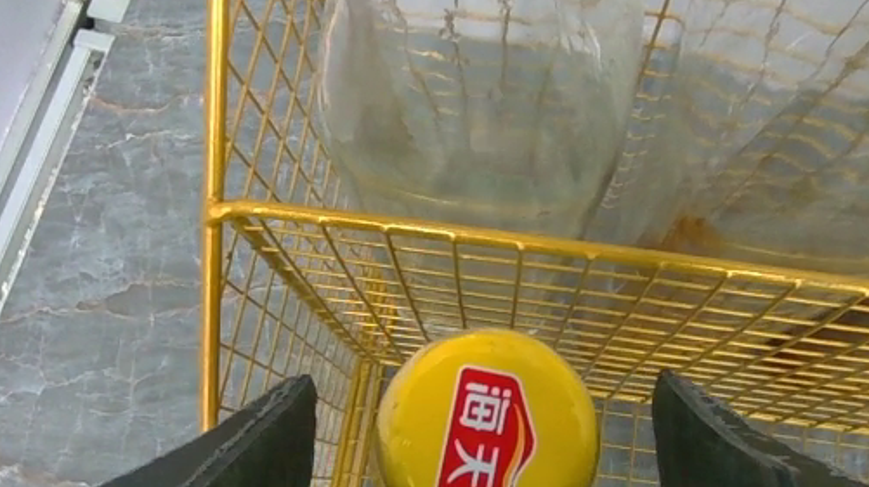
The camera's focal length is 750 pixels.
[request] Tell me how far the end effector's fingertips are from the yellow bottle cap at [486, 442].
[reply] 4.2 centimetres
